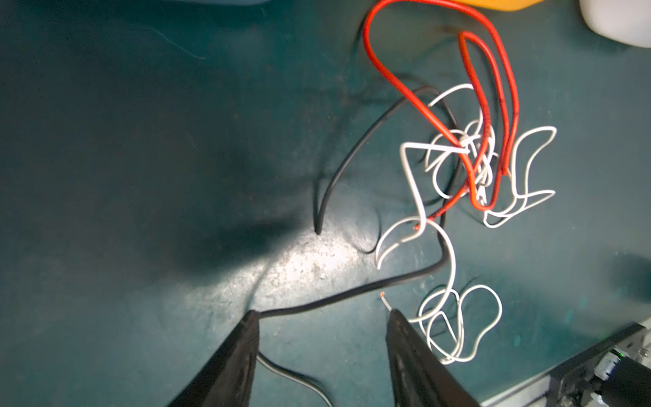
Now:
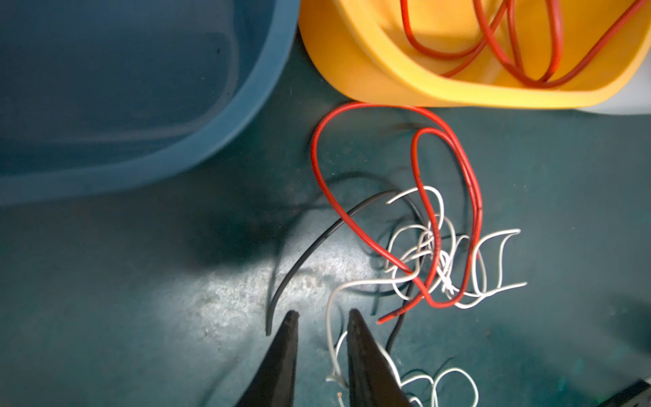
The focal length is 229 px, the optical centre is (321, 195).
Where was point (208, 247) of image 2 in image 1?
[260, 128]
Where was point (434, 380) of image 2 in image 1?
[460, 296]
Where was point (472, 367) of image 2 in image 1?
[493, 289]
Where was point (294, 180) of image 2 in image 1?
[343, 70]
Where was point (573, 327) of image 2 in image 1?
[581, 261]
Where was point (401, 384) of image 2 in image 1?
[431, 297]
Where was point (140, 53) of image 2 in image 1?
out of view
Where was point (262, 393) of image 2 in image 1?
on the gripper
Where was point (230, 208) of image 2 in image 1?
[283, 89]
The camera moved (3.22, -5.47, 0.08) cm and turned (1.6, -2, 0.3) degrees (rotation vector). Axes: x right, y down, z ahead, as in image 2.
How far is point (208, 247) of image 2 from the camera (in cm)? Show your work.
Match in image 1: (260, 128)
Lens distortion: small
With the camera's turn undone = (260, 128) rotated by (-1.6, 2, -0.3) degrees = (269, 136)
Disparity in y = 136 - 247 = -111 px
Pixels from centre = 136 - 195 = -59 px
Depth = (focal length · move down - pixels from centre · move ahead) / disparity = (229 · (-5.47) - (-59) · 0.08) / (-111) = (-1252.63 - (-4.72)) / (-111) = -1247.91 / (-111) = 11.2 cm
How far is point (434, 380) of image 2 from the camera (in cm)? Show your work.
Match in image 1: (460, 296)
Lens distortion: small, but non-square pixels can throw off triangulation
Depth by eye ≈ 18.5 cm
